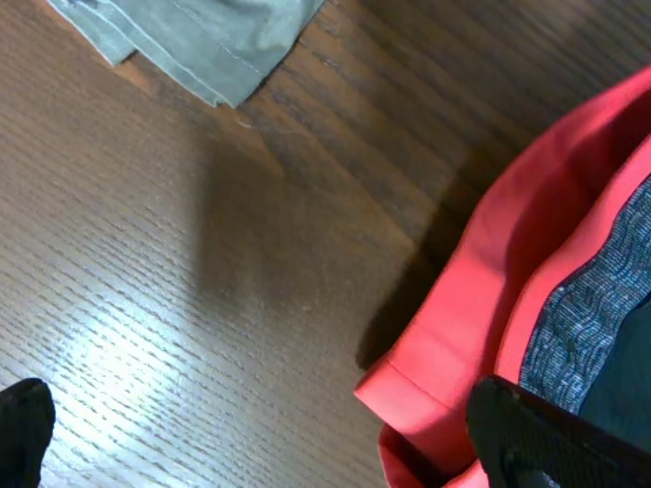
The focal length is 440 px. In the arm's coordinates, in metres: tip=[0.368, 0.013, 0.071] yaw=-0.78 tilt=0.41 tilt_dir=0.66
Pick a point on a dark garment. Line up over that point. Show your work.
Dark garment: pixel (636, 404)
Going straight down, the gripper lands at: (248, 319)
Offset right in the picture ≈ 0.155 m
Offset up in the picture ≈ -0.031 m
Picture right, in the arm's axes = (cos(yaw), sin(yaw)) = (cos(-0.78), sin(-0.78)) = (0.711, -0.703)
Picture up, in the arm's axes = (-sin(yaw), cos(yaw)) = (0.703, 0.711)
Move = offset right * picture right + offset up * picture up = 0.155 * (0.711, -0.703) + (-0.031) * (0.703, 0.711) = (0.088, -0.131) m
Goal = tip + move = (0.368, 0.013) + (0.088, -0.131) = (0.456, -0.118) m
Length of the move = sqrt(0.088^2 + (-0.131)^2) = 0.158 m
Lined up before the move (within 0.02 m)? 0.158 >= 0.02, so no
